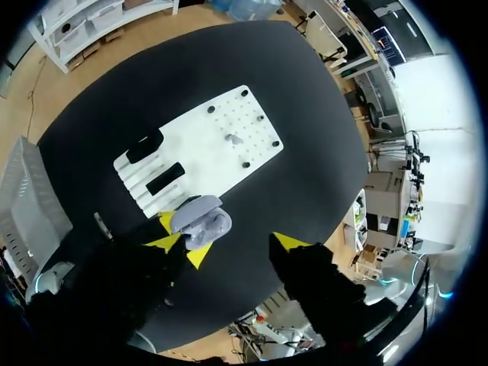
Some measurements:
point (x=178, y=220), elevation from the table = 157 millimetres
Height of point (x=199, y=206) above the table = 158 millimetres
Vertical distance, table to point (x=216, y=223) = 148 millimetres
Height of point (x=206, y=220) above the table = 148 millimetres
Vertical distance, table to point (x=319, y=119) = 0 millimetres
